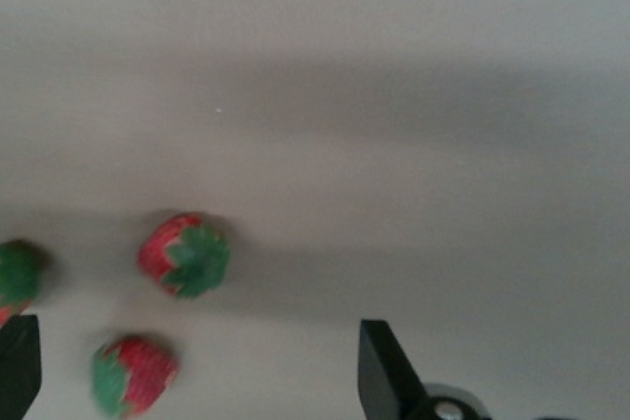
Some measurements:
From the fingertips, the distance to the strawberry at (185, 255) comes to 4.2 centimetres.
